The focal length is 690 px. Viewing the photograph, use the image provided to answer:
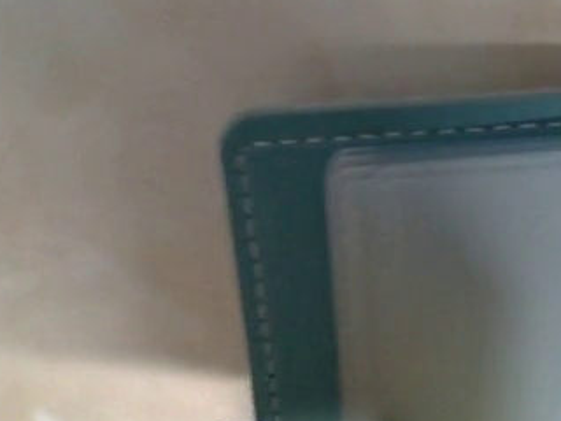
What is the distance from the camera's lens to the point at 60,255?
104 mm

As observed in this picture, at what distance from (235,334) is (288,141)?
3.3 centimetres

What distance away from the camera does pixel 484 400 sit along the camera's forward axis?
3.85 inches

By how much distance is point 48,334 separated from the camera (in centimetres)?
11.1

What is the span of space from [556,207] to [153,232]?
2.16 inches

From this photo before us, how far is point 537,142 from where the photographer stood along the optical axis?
82 millimetres

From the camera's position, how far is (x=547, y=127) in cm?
8.1

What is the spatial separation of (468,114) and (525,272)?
0.076 ft

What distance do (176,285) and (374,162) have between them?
0.04 metres

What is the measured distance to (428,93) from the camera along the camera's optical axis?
0.09 metres

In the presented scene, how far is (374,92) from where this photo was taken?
8.6 cm

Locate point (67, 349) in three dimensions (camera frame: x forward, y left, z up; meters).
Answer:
(0.111, 0.034, -0.022)

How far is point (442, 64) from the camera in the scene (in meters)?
0.08

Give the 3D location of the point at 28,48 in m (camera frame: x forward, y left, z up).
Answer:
(0.092, 0.033, 0.021)

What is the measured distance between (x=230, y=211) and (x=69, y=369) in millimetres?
43

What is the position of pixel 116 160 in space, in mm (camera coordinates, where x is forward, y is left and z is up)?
(96, 22, 7)

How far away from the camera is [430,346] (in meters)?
0.10

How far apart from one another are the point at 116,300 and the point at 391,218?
0.04 metres
